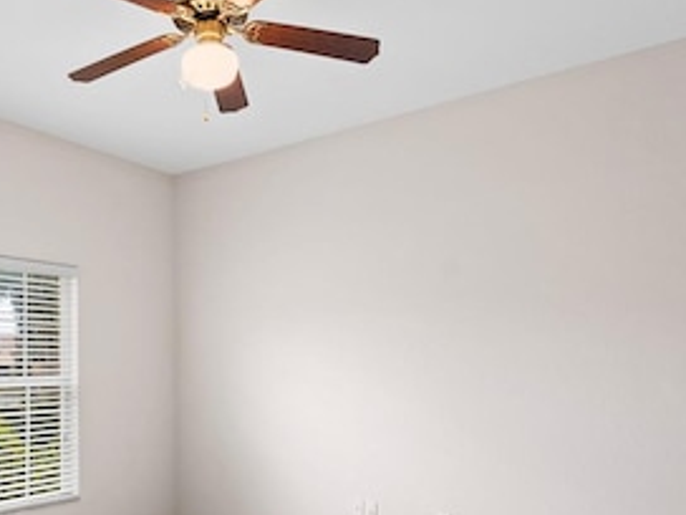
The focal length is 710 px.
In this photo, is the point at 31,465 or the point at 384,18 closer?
the point at 384,18

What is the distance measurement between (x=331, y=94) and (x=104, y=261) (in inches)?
70.7

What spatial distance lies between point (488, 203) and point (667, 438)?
142 centimetres

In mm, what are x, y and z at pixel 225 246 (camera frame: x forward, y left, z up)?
(4940, 829, 72)

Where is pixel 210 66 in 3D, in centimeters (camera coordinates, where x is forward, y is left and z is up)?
(247, 46, 63)

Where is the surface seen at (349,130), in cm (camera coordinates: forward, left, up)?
(455, 0, 75)

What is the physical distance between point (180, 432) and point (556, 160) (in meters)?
2.98

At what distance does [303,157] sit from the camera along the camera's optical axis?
4.70 m

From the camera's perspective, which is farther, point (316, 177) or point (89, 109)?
point (316, 177)

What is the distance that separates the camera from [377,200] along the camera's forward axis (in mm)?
4404

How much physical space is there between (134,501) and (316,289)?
1.90 meters

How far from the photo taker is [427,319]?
4.15m

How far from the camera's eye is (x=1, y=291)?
386 centimetres

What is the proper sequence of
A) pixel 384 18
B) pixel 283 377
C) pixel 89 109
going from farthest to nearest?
pixel 283 377, pixel 89 109, pixel 384 18

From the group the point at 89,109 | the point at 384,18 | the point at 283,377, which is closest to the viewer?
the point at 384,18

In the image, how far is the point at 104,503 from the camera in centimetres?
429

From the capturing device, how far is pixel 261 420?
15.2ft

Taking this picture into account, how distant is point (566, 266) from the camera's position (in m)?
3.81

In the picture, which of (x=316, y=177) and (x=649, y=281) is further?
(x=316, y=177)

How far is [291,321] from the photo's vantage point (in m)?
4.62

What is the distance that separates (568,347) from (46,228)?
2960 mm

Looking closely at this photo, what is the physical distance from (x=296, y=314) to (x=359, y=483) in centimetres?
113

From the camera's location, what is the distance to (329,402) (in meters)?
4.40
